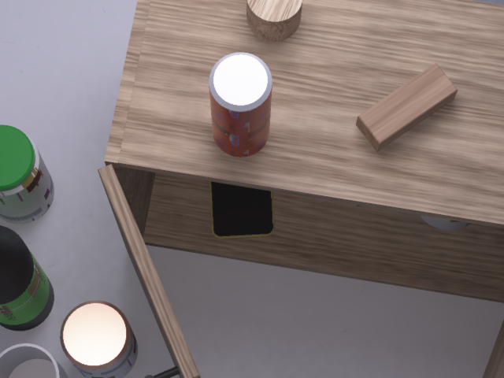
Which is closer: the can located at [240, 104], pixel [138, 20]?
The can located at [240, 104]
Camera-wise, pixel [202, 92] or pixel [38, 103], which is closer?
Pixel [202, 92]
Calculate the distance from the can located at [240, 104] to pixel [38, 103].
About 1.8 ft
I'd like to know which is nearer the camera: the block located at [406, 107] or pixel [1, 168].
The block located at [406, 107]
quick q: pixel [365, 197] under 5.4 ft from the cam? (yes/no)
Yes
